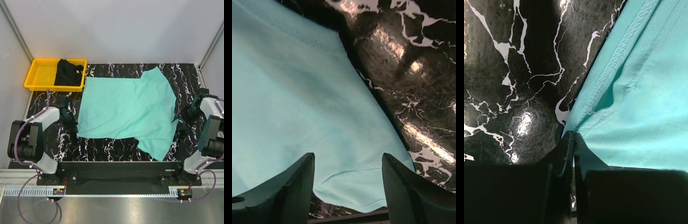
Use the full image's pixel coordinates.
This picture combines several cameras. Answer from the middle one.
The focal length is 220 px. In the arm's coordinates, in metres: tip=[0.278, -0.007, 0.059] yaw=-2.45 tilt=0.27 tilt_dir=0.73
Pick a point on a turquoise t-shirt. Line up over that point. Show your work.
Turquoise t-shirt: pixel (251, 92)
Where the gripper would land: (362, 112)
Offset right in the picture ≈ -0.103 m
Offset up in the picture ≈ -0.003 m
Picture right, in the arm's axes = (cos(yaw), sin(yaw)) = (cos(-2.45), sin(-2.45)) = (-0.770, -0.638)
Picture up, in the arm's axes = (-sin(yaw), cos(yaw)) = (0.638, -0.770)
Move = offset right × picture right + offset up × picture up = -0.103 × (-0.770, -0.638) + (-0.003) × (0.638, -0.770) = (0.077, 0.068) m
Target = tip + move = (0.278, -0.007) + (0.077, 0.068) = (0.355, 0.061) m
Distance to move = √(0.077² + 0.068²) = 0.103 m
Already lined up (within 0.02 m)? 0.103 ≥ 0.02, so no
